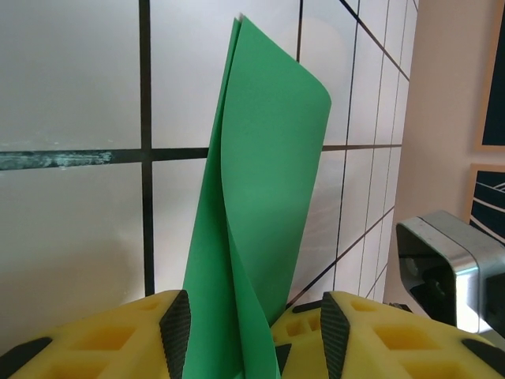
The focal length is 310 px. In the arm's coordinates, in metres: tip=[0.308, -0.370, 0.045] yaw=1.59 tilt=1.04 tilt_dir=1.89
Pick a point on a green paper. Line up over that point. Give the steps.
Green paper: pixel (272, 112)
Going straight down, the gripper lands at: (172, 276)
Offset right in the picture ≈ 0.064 m
Offset up in the picture ≈ 0.059 m
Picture right, in the arm's axes = (cos(yaw), sin(yaw)) = (cos(1.59), sin(1.59)) = (-0.019, 1.000)
Picture up, in the arm's axes = (-sin(yaw), cos(yaw)) = (-1.000, -0.019)
Move = offset right * picture right + offset up * picture up = 0.064 * (-0.019, 1.000) + 0.059 * (-1.000, -0.019) = (-0.060, 0.063) m
Target = tip + move = (0.308, -0.370) + (-0.060, 0.063) = (0.248, -0.307) m
Distance to move = sqrt((-0.060)^2 + 0.063^2) = 0.087 m
Lined up to begin with (within 0.02 m)? 0.087 >= 0.02, so no
